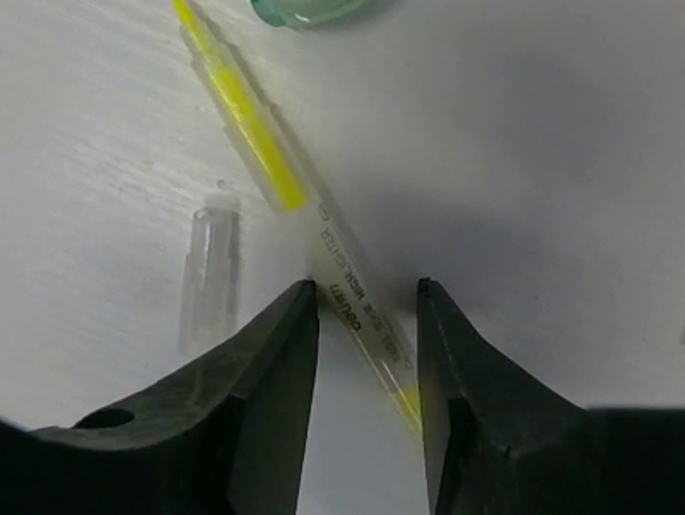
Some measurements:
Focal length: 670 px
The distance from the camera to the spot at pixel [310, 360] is 14 centimeters.
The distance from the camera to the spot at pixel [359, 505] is 18 centimeters.
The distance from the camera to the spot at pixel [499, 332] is 15 centimeters.
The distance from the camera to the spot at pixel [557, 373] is 16 centimeters.
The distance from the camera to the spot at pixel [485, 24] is 12 centimeters.
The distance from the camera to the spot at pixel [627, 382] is 16 centimeters.
